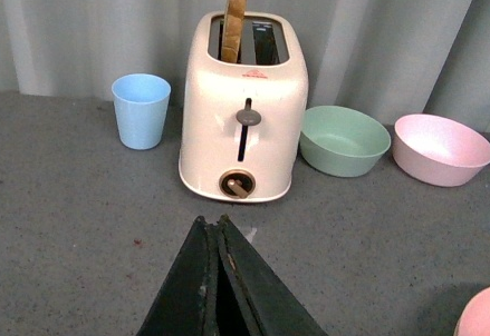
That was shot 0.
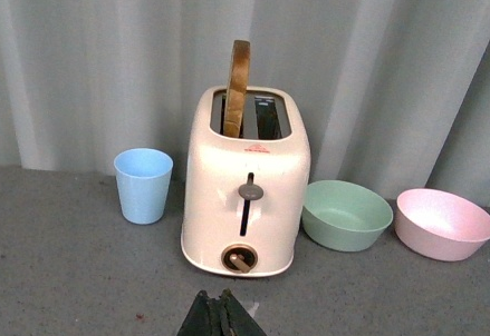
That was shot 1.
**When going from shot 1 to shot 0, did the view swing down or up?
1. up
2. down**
2

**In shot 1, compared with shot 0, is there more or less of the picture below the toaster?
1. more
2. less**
2

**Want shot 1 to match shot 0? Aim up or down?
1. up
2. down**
2

